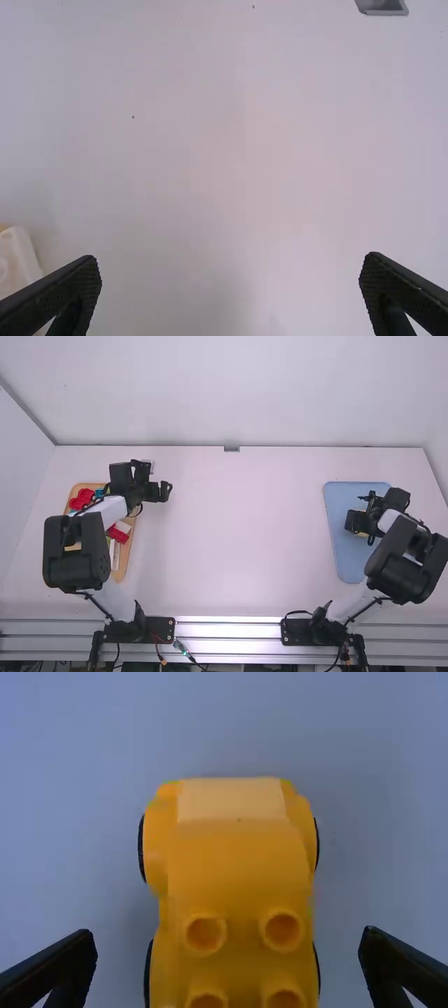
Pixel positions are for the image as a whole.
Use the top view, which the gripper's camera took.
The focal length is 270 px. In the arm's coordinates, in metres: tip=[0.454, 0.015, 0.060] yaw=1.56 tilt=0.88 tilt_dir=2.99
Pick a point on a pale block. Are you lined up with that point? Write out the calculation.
Pale block: at (15, 258)
Going straight down, the gripper lands at: (207, 279)
Gap right in the image: about -0.103 m
Gap up in the image: about 0.008 m
Image right, in the arm's axes = (cos(yaw), sin(yaw)) = (cos(1.56), sin(1.56)) = (0.011, 1.000)
Image up, in the arm's axes = (-sin(yaw), cos(yaw)) = (-1.000, 0.011)
Move = gap right * image right + gap up * image up = -0.103 * (0.011, 1.000) + 0.008 * (-1.000, 0.011) = (-0.009, -0.103) m
Target = tip + move = (0.454, 0.015) + (-0.009, -0.103) = (0.445, -0.088) m
Length of the move = sqrt((-0.009)^2 + (-0.103)^2) = 0.103 m
Lined up (within 0.02 m)? 0.103 >= 0.02, so no
